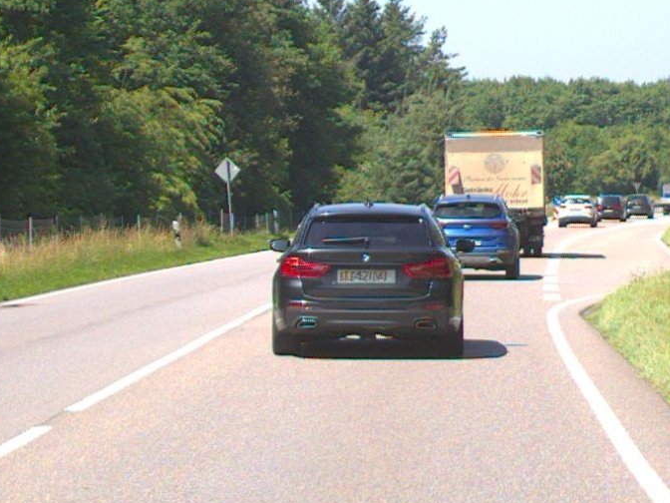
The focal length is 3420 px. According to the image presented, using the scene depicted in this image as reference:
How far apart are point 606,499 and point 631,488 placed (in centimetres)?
80

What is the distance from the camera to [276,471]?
19.2 m

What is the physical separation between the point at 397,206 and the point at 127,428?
1005 cm

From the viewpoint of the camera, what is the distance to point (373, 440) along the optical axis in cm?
2148

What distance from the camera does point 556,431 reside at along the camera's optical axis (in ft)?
73.7

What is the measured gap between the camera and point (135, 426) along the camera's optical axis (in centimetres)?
2271

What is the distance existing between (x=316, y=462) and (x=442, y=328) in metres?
12.1

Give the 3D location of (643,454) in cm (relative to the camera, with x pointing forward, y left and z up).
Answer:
(2044, -185, -121)

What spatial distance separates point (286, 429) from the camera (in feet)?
74.4

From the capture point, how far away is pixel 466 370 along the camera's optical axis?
29823 millimetres

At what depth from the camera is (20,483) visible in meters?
18.2

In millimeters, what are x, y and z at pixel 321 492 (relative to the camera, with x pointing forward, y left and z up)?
(17815, 71, -1248)

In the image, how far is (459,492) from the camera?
17.9m

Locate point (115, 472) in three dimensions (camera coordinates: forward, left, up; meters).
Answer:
(19.00, 1.22, -1.22)

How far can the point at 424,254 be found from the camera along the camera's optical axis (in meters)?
31.7

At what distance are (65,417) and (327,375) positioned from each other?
236 inches
